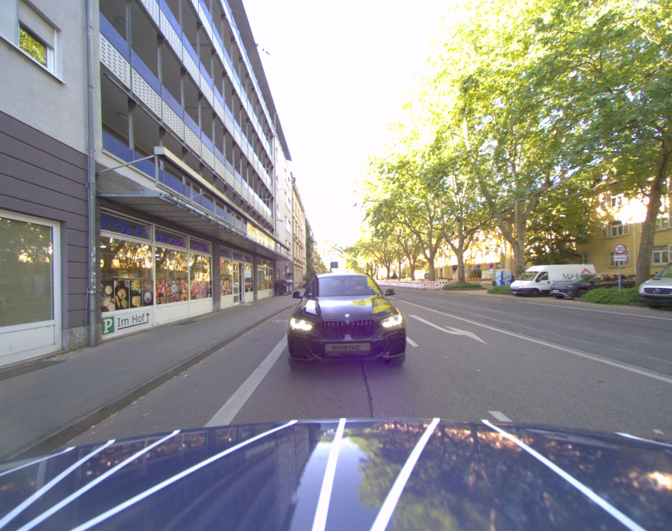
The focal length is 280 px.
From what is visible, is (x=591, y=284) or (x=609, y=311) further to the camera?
(x=591, y=284)

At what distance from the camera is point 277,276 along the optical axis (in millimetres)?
25073

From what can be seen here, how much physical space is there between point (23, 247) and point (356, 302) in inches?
226

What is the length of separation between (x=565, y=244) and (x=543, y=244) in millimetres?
2069

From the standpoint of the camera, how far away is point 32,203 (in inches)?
190

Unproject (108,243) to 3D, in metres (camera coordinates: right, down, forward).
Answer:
(-5.19, -0.48, 6.52)

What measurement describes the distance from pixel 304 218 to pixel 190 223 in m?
46.5

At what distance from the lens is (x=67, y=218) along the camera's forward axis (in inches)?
214

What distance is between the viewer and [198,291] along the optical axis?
10774 millimetres

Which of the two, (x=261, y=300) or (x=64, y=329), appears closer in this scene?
(x=64, y=329)

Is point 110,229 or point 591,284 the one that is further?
point 591,284

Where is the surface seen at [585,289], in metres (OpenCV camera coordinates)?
(15.48, 1.52, 16.66)

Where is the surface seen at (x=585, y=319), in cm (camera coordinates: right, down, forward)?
(893, 194, 952)

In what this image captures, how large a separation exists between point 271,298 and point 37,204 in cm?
1764

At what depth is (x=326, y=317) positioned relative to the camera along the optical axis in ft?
14.3

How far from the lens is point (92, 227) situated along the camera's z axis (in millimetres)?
5989

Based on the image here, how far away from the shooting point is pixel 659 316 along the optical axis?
10.4 m

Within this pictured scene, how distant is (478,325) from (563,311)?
599cm

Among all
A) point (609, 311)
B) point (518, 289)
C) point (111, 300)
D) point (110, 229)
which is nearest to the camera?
point (111, 300)

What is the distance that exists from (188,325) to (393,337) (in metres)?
7.95

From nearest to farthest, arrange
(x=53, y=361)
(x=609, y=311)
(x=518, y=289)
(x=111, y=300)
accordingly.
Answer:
(x=53, y=361) → (x=111, y=300) → (x=609, y=311) → (x=518, y=289)

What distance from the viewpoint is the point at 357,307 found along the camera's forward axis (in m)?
4.99

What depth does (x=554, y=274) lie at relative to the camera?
19.7 m
